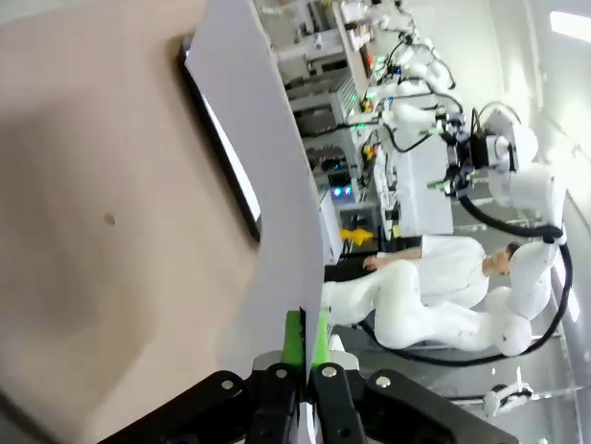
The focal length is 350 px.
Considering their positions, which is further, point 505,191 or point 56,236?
point 505,191

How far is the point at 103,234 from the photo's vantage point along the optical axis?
1.068 feet

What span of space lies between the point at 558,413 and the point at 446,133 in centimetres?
342.4

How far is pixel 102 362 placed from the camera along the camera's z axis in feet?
0.981

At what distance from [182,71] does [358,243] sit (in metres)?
2.229

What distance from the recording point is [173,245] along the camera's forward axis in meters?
0.423

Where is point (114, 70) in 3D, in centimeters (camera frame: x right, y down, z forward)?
(-21.3, -17.8, 34.2)

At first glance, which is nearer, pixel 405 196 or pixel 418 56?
pixel 405 196

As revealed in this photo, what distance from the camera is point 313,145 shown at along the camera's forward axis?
2148 millimetres

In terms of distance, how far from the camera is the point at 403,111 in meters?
2.142

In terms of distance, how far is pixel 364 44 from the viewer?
2088 millimetres

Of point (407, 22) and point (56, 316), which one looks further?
point (407, 22)

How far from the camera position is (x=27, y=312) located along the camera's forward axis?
23.2 centimetres

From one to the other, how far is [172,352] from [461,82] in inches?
189.42

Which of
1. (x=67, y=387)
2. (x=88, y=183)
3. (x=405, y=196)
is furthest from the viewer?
(x=405, y=196)

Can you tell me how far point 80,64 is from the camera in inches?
11.64

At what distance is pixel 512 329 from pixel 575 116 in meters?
2.764

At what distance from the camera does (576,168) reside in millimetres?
2407

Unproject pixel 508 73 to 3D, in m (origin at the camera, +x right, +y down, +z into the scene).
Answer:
(2.695, -1.896, 3.526)

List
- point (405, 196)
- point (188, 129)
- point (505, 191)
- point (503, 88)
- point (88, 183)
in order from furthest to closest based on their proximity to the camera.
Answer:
point (503, 88), point (405, 196), point (505, 191), point (188, 129), point (88, 183)

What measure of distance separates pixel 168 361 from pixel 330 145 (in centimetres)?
200.1

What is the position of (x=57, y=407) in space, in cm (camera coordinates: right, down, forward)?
(-22.6, 17.4, 23.8)

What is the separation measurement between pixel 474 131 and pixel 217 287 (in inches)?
20.62
